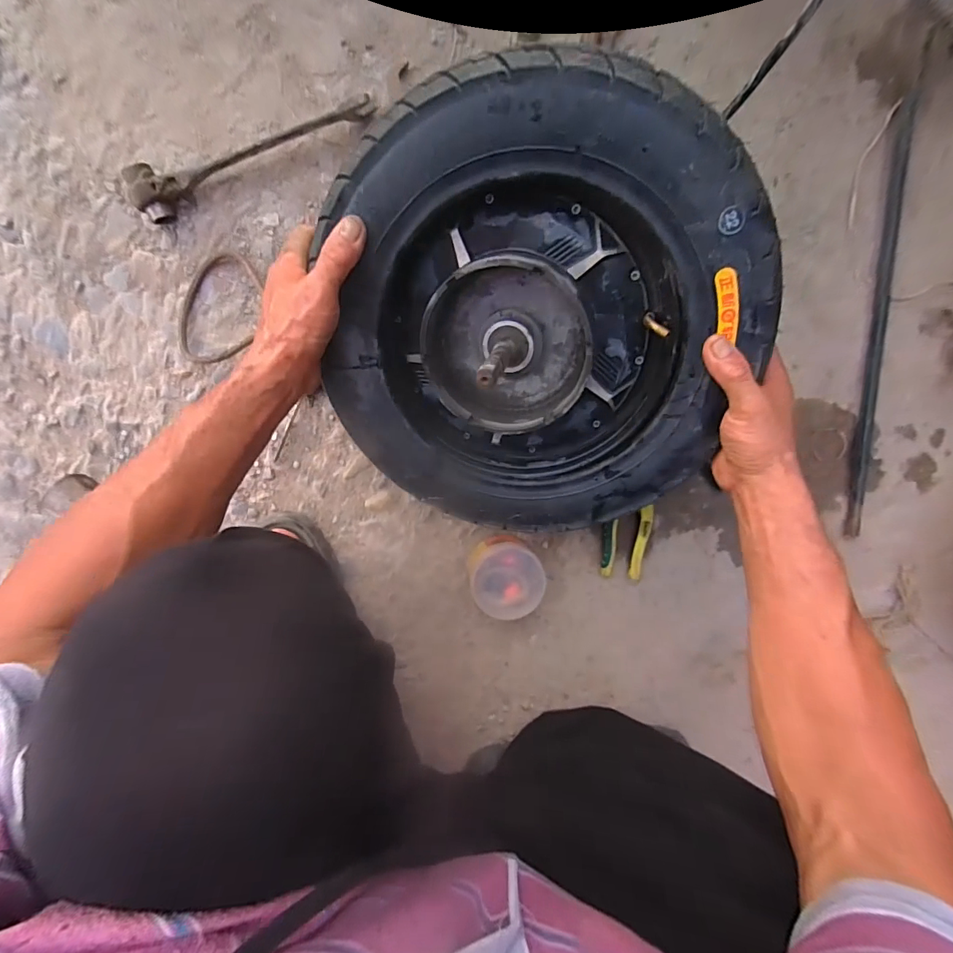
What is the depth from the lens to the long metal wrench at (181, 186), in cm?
49.5
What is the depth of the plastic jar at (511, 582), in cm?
53.9
